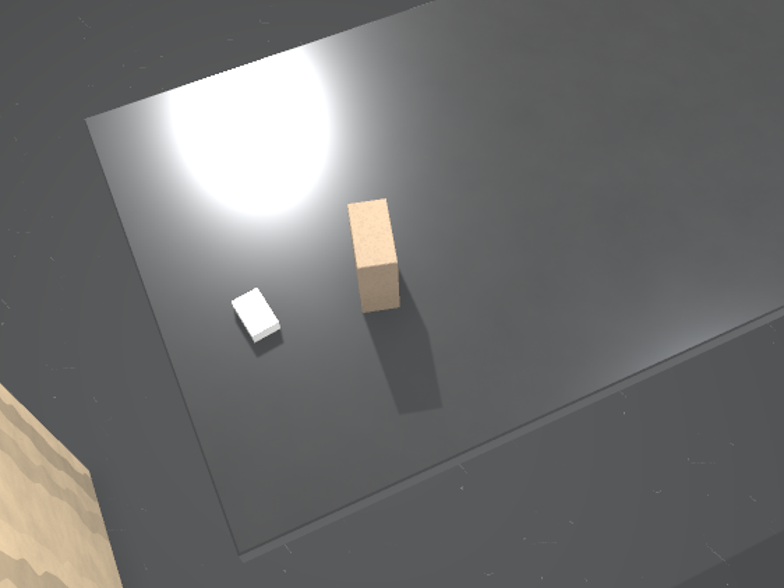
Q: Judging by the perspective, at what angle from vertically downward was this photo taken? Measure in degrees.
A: roughly 28°
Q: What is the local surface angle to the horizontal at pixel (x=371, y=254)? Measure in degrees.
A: roughly 0°
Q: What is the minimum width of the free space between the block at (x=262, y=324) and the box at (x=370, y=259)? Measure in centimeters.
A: roughly 8.3 cm
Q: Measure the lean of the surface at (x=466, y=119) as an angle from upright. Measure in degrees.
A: roughly 90°
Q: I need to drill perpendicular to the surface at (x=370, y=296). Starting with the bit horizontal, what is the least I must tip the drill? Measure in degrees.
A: roughly 0°
